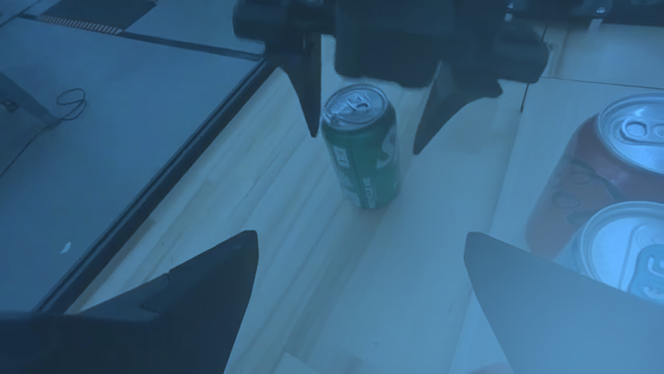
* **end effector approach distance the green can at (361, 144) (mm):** 174
